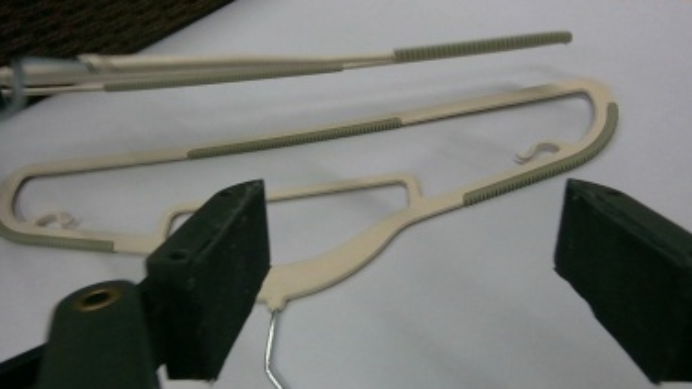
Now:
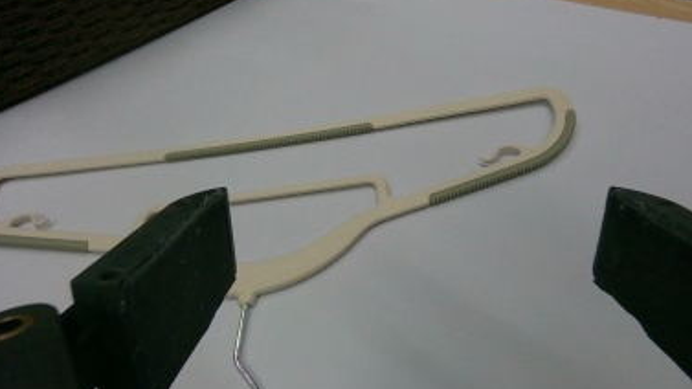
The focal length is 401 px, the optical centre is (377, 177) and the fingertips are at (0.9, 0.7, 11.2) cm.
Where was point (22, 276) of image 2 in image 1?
[51, 276]
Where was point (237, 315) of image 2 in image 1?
[266, 321]
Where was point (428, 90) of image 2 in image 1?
[458, 83]
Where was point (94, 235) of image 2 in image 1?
[121, 235]
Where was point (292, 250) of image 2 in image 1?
[322, 252]
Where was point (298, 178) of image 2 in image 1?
[325, 176]
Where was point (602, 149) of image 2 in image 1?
[649, 145]
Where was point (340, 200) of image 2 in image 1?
[370, 200]
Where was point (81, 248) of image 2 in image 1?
[107, 249]
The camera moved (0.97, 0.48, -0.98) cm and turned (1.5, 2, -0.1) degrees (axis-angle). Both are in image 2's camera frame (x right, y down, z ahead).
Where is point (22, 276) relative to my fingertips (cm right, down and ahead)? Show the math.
In image 1: (51, 276)
Lens distortion: small
With the camera's turn undone = (51, 276) rotated by (-1.5, -2, 0.1) degrees = (24, 290)
Shift in y = 290 − 276 = 14 px
Pixels from centre = 290 − 177 = 113 px
Depth = (focal length × move down − pixels from centre × move ahead) / shift = (401 × 0.48 − 113 × (-0.98)) / 14 = (192.48 − (-110.74)) / 14 = 303.22 / 14 = 21.7 cm
Right of the camera ≈ -19.4 cm
Down from the camera ≈ 5.4 cm
Offset = (right, down, depth) − fingertips = (-19.4, 5.4, 21.7) − (0.9, 0.7, 11.2) = (-20.3, 4.7, 10.5) cm
Between the fingers? no
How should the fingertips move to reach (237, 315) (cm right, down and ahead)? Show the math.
In image 1: (266, 321)
Lens distortion: small
With the camera's turn undone = (266, 321) rotated by (-1.5, -2, 0.1) degrees = (249, 334)
Shift in y = 334 − 315 = 19 px
Pixels from centre = 334 − 177 = 157 px
Depth = (focal length × move down − pixels from centre × move ahead) / shift = (401 × 0.48 − 157 × (-0.98)) / 19 = (192.48 − (-153.86)) / 19 = 346.34 / 19 = 18.2 cm
Right of the camera = (x − centre x) × depth / focal length = (237 − 377) × 18.2 / 401 = -6.4 cm
Down from the camera = (y − centre y) × depth / focal length = (315 − 177) × 18.2 / 401 = 6.3 cm
Offset = (right, down, depth) − fingertips = (-6.4, 6.3, 18.2) − (0.9, 0.7, 11.2) = (-7.3, 5.6, 7.0) cm
Between the fingers? no
